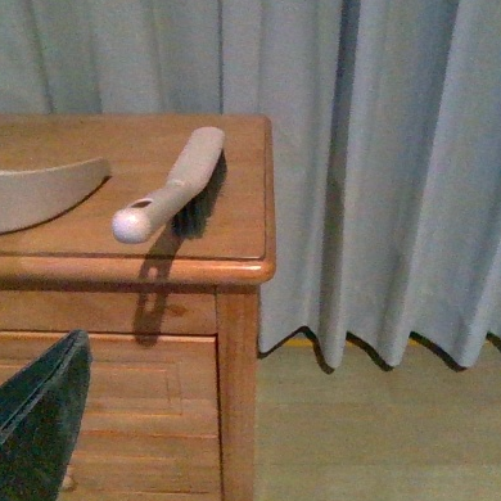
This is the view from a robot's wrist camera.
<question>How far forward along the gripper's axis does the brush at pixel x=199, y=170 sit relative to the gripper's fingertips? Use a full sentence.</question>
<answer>To be level with the brush at pixel x=199, y=170, the gripper must still advance 35.6 cm.</answer>
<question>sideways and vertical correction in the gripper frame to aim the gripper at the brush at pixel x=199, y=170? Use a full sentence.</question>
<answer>It's 5.7 cm to the left and 11.3 cm down in the gripper's frame.</answer>
